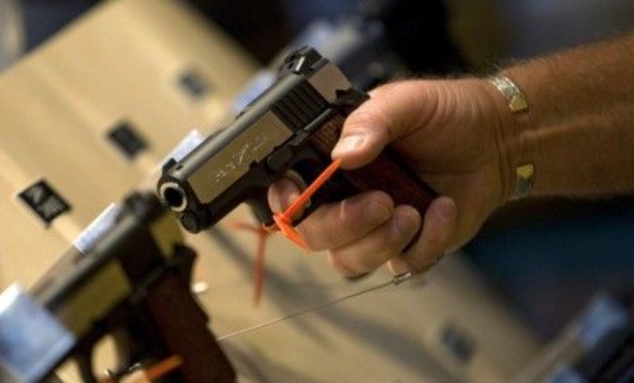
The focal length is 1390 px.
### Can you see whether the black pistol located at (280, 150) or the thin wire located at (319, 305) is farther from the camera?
the thin wire

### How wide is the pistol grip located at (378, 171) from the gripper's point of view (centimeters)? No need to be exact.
3 centimeters

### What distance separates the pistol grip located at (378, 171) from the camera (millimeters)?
925 millimeters

